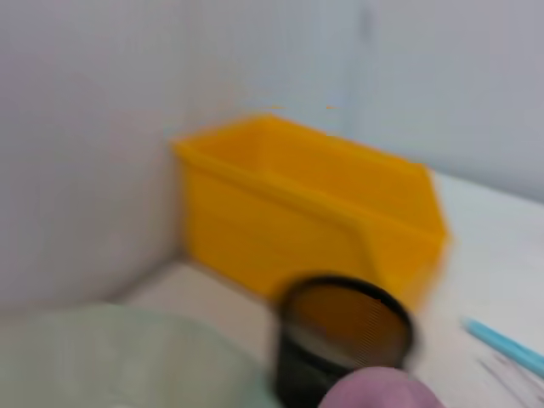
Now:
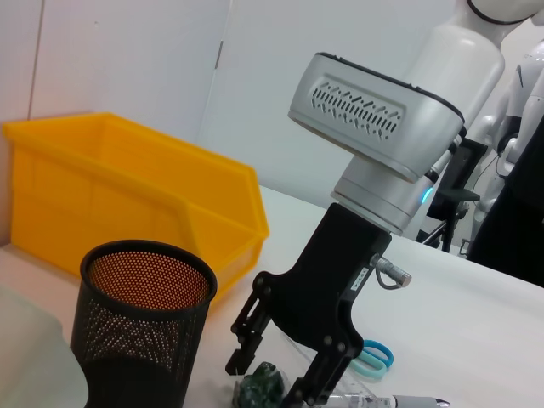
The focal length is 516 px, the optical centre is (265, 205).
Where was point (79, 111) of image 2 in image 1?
[240, 118]
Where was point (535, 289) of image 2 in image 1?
out of view
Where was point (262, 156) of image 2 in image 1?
[423, 137]
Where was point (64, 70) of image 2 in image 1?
[225, 80]
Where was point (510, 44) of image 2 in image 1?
out of view
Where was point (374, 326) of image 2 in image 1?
out of view
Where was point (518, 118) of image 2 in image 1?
out of view
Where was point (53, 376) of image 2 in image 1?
out of view
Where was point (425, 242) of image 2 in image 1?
out of view
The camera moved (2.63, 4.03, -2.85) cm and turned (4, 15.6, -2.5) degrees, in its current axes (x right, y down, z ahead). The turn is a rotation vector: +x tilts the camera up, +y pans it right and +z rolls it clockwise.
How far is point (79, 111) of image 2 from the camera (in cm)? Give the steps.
Match in image 1: (240, 118)
Lens distortion: small
Without the rotation = (240, 118) rotated by (-4, -15.6, 2.5) degrees = (98, 147)
Shift in y = 147 - 111 = 36 px
Pixels from centre = 147 - 205 = -58 px
Depth = (focal length × move down - pixels from centre × move ahead) / shift = (516 × 4.03 - (-58) × (-2.85)) / 36 = (2079.48 - 165.3) / 36 = 1914.18 / 36 = 53.2 cm
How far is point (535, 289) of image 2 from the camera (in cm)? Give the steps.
Match in image 1: out of view, so can't triangulate
Estimated depth ≈ 75.0 cm
